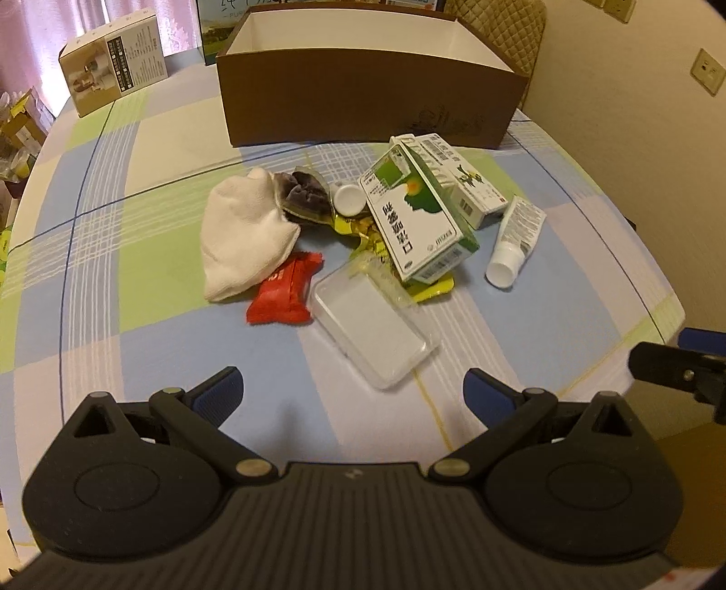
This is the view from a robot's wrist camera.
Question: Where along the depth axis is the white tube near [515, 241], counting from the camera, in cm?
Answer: 28.8 centimeters

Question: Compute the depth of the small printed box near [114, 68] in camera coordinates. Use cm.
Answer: 36.9 centimeters

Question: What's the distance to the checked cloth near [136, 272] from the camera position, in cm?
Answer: 26.6 centimeters

